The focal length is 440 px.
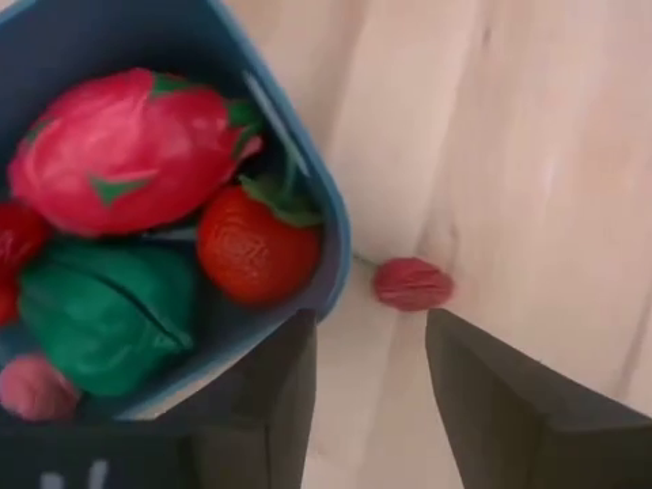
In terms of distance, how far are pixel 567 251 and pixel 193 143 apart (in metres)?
0.140

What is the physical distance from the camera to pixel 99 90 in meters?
0.128

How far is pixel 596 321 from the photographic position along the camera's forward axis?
16.6 cm

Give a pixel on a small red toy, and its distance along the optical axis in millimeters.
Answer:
(412, 284), 160 millimeters

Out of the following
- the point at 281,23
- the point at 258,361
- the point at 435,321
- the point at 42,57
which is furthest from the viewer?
the point at 281,23

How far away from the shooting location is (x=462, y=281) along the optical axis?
168 millimetres

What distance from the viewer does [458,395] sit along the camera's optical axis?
0.278ft

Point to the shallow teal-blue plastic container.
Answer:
(311, 184)

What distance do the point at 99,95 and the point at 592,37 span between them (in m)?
0.174

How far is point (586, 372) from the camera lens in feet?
0.546

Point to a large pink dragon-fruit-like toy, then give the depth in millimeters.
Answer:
(128, 136), 125 millimeters

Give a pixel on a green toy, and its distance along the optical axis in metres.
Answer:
(109, 313), 0.138 metres

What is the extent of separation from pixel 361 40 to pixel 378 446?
15.7cm

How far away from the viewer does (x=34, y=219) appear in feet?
0.480

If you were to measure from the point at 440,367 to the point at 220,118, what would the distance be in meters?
0.093

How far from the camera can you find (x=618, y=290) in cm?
16.5

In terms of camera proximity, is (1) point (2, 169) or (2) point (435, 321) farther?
(1) point (2, 169)

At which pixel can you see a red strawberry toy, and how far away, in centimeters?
(257, 245), 13.7 centimeters

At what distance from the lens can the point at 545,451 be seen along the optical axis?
0.057 meters

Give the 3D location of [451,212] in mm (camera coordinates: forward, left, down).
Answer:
(168, -48, -12)

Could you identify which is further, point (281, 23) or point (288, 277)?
point (281, 23)

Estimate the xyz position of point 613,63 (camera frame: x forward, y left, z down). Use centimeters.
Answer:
(16.3, -10.9, -6.9)
